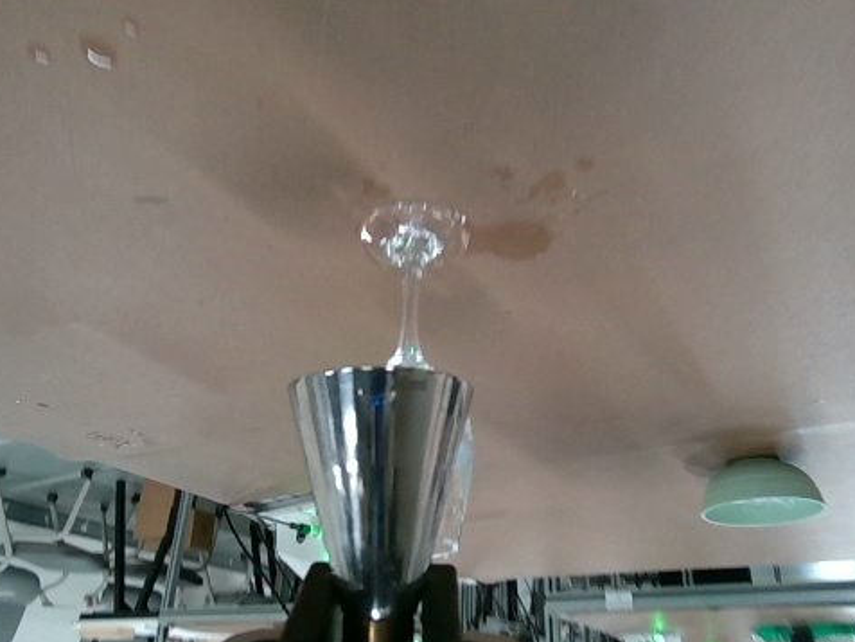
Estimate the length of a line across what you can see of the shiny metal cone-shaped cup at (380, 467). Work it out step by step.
Physical size ≈ 5.0 cm
Opposite edges: (380, 367), (380, 619)
Size in the image = 619 − 367 = 252 px
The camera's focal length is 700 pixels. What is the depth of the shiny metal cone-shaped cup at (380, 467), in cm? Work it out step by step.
Distance = focal length × physical size ÷ size in the image = 700 × 5.0 ÷ 252 = 13.9 cm
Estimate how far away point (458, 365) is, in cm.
61.4
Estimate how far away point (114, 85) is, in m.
0.341
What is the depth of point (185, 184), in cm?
40.6
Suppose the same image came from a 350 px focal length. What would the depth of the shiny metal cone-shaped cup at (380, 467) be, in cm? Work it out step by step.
Distance = focal length × physical size ÷ size in the image = 350 × 5.0 ÷ 252 = 6.9 cm
